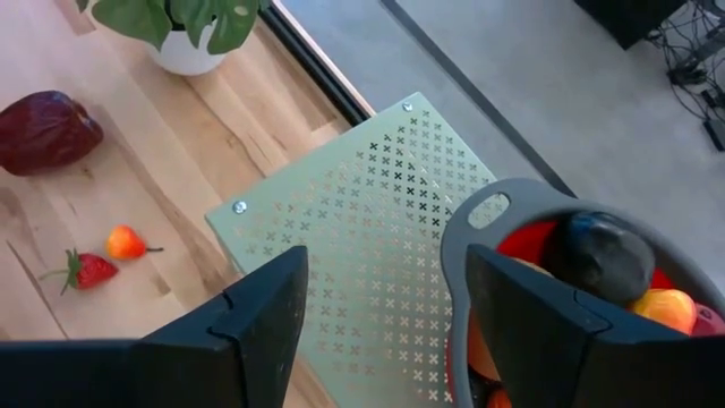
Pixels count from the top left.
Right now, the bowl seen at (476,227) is 116 millimetres from the gripper tips.
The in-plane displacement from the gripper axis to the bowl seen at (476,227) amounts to 55 millimetres right and 32 millimetres down.
